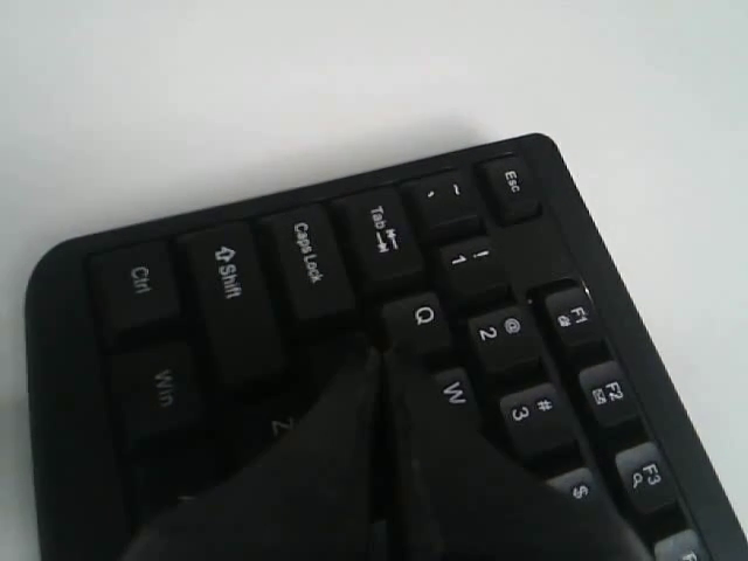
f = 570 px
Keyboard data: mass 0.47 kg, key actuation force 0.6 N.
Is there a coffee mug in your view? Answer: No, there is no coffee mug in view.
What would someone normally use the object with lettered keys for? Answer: It is used for typing text and commands into a computer.
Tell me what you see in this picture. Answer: Part of a black keyboard with white lettering lies at an angle on a plain white surface, with dark, blurry gripper fingers at the bottom of the view.
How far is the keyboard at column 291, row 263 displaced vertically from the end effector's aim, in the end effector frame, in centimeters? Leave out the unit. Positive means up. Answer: 2.5
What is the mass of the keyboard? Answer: 0.47 kg
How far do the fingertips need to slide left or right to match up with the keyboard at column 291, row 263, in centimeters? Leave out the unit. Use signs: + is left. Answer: 2.0
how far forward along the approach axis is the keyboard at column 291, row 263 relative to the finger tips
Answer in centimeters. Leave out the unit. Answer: 2.5
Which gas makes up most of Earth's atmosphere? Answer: Nitrogen
